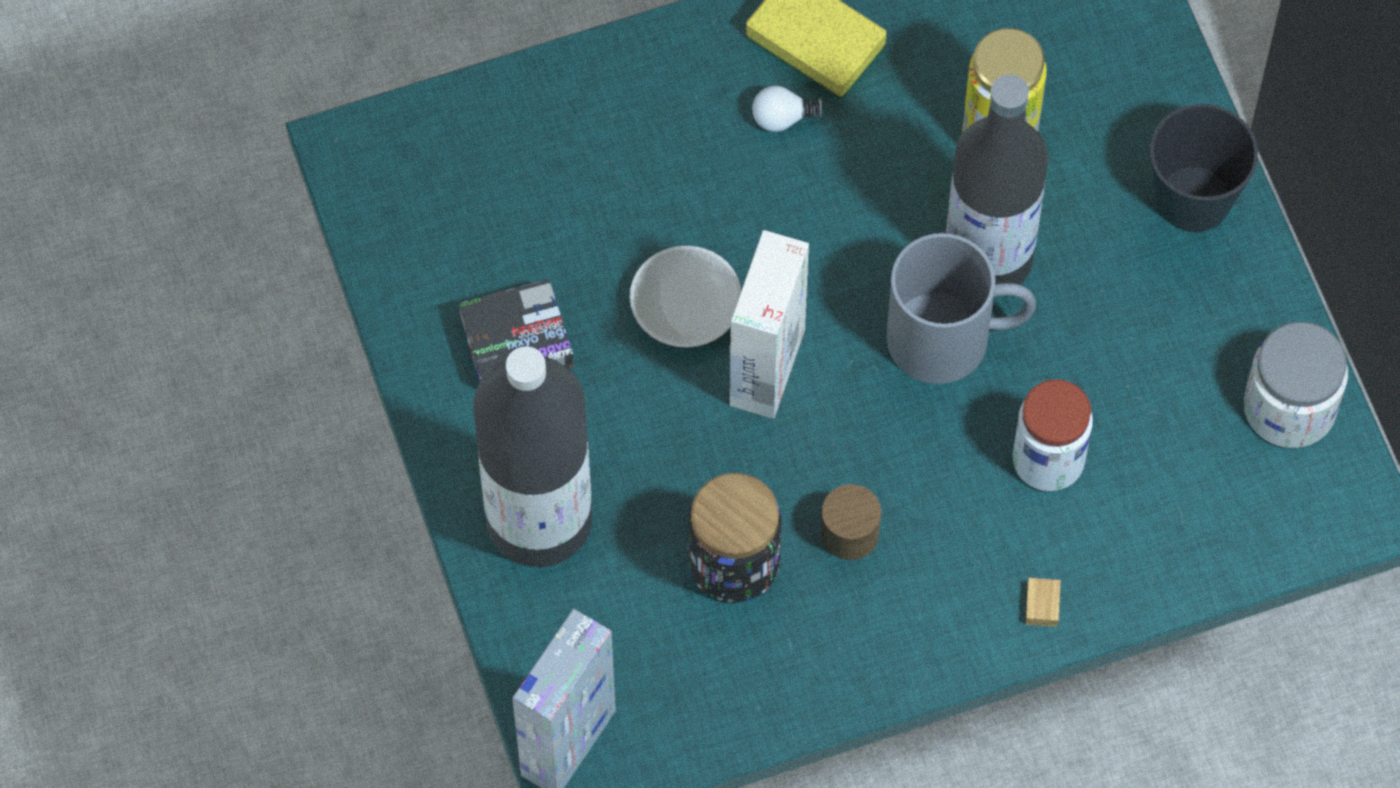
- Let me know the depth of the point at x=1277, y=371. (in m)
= 3.80
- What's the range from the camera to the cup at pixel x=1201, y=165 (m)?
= 3.97
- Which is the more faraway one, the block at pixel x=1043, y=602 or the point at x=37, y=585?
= point at x=37, y=585
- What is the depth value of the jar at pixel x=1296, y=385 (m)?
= 3.79
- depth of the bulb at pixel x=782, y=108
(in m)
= 3.96
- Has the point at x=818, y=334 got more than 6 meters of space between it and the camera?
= no
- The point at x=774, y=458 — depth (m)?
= 3.87
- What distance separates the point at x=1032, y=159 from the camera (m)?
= 3.75
